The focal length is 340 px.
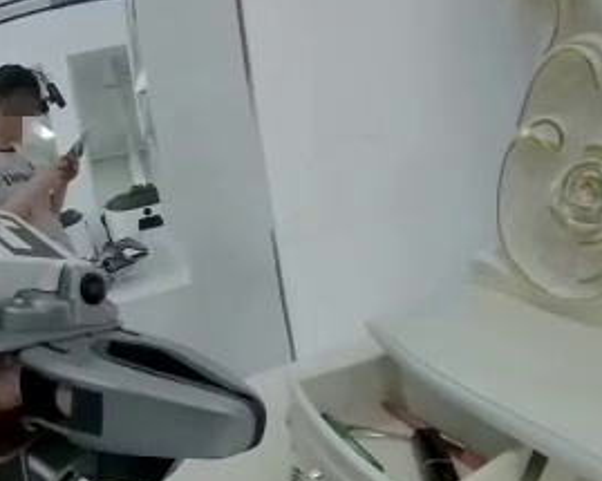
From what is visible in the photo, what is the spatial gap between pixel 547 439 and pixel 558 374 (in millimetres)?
57

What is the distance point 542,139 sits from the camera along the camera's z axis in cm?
21.9

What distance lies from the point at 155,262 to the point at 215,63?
64.2 centimetres

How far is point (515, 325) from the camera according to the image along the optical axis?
222 mm

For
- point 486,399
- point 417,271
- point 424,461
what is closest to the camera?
point 486,399

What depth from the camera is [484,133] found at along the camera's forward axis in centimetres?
31.4

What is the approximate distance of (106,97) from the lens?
9.364ft

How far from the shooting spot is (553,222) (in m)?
0.22

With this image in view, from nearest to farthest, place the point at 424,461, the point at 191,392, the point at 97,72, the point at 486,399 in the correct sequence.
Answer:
the point at 191,392 → the point at 486,399 → the point at 424,461 → the point at 97,72

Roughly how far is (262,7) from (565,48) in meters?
0.71

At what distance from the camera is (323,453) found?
0.16 m

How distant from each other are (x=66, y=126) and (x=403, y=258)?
119.94 inches

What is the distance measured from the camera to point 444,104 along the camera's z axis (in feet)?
1.16

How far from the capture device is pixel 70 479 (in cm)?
12.1

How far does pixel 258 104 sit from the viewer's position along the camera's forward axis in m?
0.87

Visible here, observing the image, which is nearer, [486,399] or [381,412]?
[486,399]

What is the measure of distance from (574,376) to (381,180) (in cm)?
36.6

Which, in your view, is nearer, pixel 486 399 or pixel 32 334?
pixel 32 334

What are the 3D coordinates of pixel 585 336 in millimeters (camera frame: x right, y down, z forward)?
(205, 59, 191)

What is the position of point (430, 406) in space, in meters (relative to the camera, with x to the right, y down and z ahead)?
(0.102, 0.126, 0.230)

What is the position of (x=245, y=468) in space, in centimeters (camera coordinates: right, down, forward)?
(-4.8, 18.1, 23.1)

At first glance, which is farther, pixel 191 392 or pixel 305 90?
pixel 305 90

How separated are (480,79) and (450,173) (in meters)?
0.10
